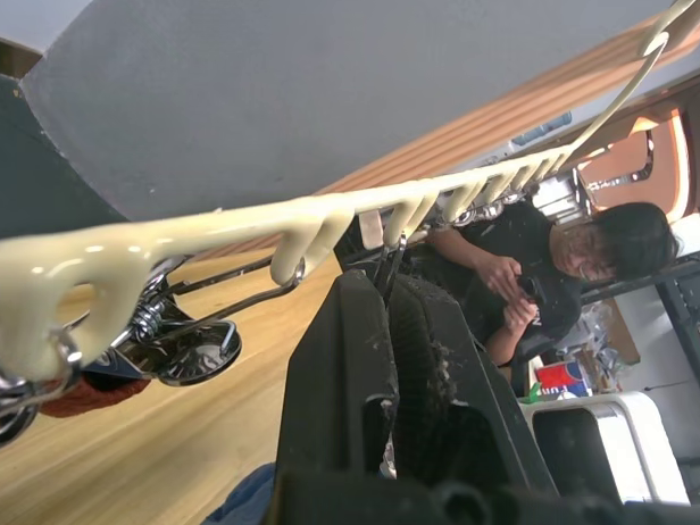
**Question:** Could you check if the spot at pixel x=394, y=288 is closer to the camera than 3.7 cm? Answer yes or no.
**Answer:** no

